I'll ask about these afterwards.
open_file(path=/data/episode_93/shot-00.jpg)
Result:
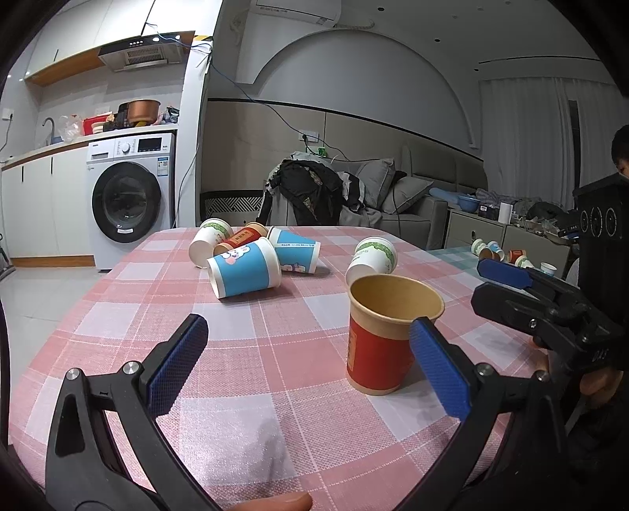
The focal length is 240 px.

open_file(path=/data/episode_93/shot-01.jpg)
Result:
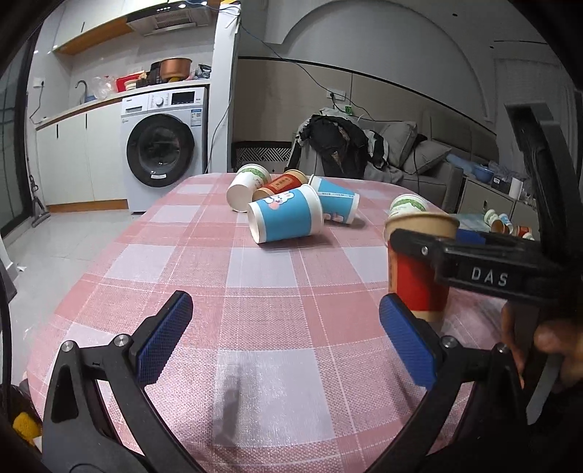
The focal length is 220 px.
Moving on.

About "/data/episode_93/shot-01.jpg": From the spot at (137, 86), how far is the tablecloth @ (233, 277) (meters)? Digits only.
2.14
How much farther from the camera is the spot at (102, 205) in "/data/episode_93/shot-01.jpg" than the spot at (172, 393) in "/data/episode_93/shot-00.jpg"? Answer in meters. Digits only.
1.61
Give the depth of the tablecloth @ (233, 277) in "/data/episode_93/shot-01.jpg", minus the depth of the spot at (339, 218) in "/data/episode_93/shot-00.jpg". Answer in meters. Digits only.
-1.33
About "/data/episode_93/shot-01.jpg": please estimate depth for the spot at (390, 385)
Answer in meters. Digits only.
0.13
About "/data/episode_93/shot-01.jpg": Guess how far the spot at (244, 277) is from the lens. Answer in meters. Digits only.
0.25
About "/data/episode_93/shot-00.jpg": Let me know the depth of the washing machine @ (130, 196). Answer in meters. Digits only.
1.35
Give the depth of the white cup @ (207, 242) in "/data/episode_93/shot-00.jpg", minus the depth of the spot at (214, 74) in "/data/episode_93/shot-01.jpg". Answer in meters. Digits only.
-0.90
